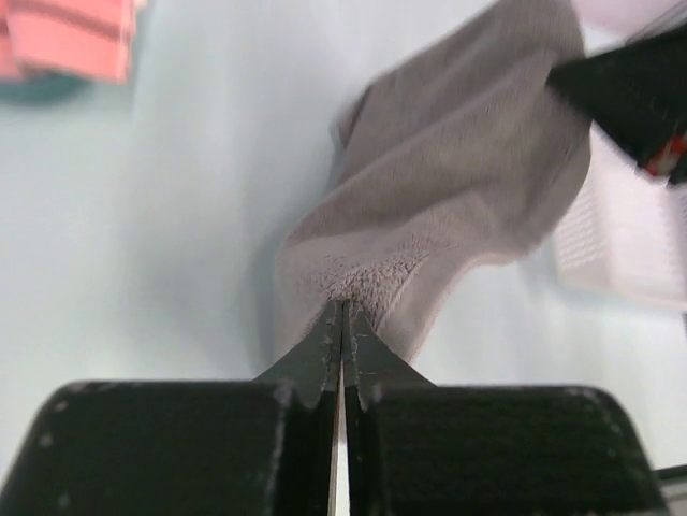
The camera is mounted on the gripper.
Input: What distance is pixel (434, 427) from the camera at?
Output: 3.2 cm, roughly.
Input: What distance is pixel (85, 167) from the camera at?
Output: 37.3 cm, roughly.
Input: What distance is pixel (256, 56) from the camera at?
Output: 46.6 cm, roughly.
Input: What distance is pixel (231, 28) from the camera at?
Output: 46.4 cm, roughly.
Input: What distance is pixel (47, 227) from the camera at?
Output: 35.1 cm, roughly.
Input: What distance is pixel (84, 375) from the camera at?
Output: 33.5 cm, roughly.
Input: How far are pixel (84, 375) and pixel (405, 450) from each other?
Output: Just about 38.4 cm.
